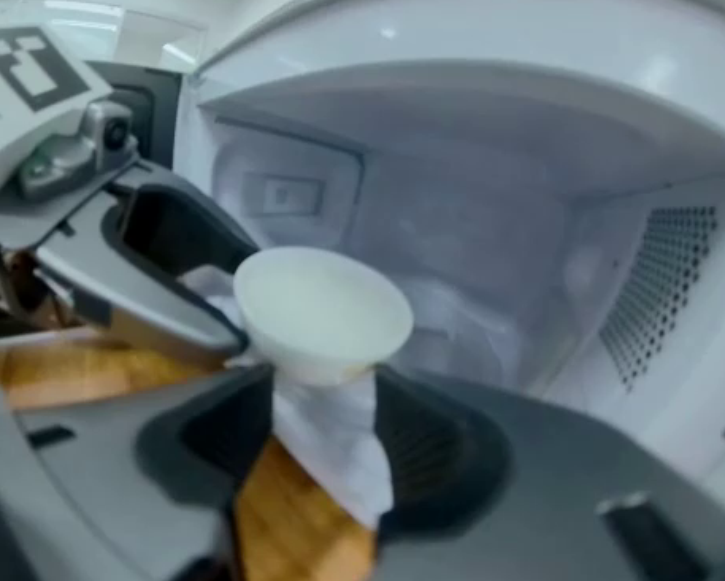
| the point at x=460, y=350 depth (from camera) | 25 cm |
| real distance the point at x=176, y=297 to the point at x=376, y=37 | 12 cm |
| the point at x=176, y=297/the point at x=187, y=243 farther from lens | The point at x=187, y=243 |
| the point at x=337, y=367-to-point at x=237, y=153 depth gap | 8 cm |
